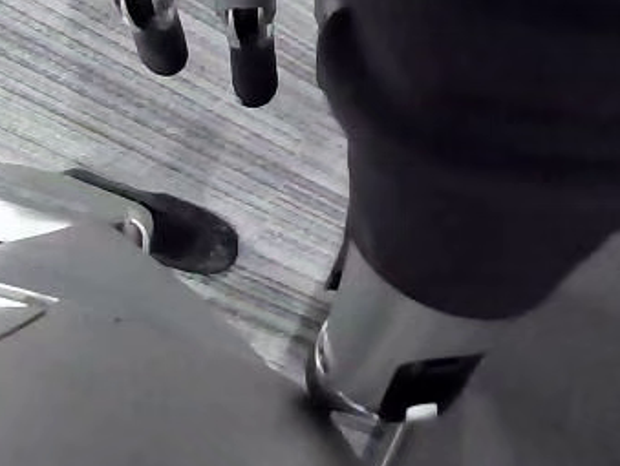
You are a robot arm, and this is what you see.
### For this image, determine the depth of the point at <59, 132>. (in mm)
That's 530 mm.

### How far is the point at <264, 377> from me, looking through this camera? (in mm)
About 139 mm.

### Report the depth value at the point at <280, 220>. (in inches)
I'd say 23.5 in.

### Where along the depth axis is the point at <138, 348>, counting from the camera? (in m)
It's about 0.120 m away.

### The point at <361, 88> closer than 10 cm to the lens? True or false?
true

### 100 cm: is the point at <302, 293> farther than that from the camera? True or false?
false

